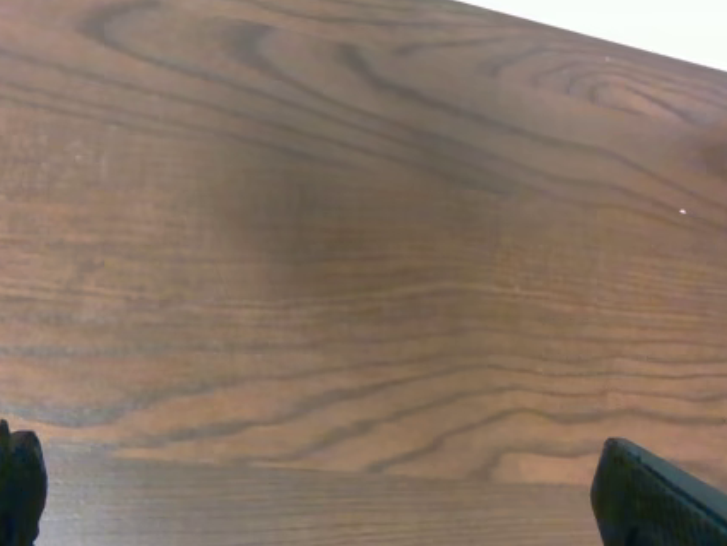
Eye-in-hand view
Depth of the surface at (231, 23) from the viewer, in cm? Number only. 37.3
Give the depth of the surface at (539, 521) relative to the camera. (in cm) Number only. 34.9
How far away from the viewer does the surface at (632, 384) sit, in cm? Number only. 39.8
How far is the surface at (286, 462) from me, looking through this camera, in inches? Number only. 12.1
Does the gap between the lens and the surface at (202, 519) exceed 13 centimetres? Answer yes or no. yes
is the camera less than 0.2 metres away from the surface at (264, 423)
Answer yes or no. no
